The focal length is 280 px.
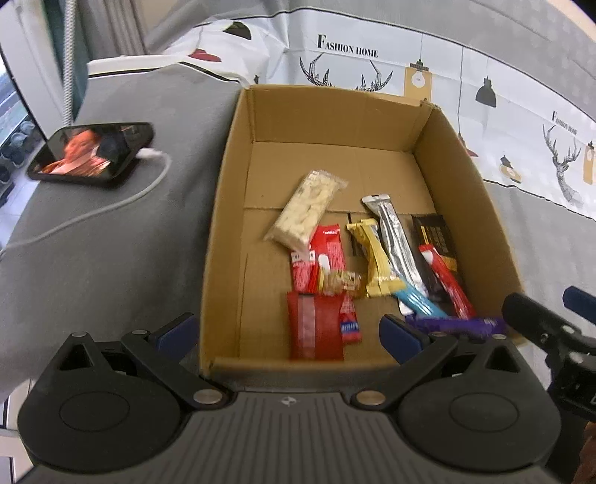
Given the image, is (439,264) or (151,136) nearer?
(151,136)

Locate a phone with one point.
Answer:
[93, 155]

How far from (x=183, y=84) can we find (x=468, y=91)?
1.779 ft

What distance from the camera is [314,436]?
0.151ft

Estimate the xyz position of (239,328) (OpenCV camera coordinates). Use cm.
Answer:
(-5.1, 8.1, 26.2)

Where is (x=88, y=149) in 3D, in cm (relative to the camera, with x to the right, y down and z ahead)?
(-19.2, -9.2, 19.8)

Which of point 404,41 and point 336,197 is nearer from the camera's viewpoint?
point 336,197

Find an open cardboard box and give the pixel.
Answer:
[227, 209]

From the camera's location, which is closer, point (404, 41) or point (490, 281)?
point (490, 281)

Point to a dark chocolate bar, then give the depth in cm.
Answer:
(434, 238), 31.0 cm

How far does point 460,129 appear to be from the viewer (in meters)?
0.462

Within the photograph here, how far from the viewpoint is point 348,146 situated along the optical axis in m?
0.408

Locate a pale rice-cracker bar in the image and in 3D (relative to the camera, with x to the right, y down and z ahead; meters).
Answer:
(306,210), at (0.016, -0.039, 0.302)

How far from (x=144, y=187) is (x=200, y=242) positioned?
8.7 cm

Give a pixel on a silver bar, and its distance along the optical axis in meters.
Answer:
(397, 238), 0.312 meters

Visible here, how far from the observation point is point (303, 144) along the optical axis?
405mm

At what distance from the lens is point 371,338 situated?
263 millimetres

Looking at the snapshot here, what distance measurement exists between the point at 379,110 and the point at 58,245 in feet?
1.341

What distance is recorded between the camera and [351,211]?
34.6 centimetres

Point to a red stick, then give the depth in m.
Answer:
(447,281), 0.272 m

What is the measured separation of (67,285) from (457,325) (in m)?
0.333

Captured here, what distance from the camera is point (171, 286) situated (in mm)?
228

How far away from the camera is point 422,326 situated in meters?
0.248
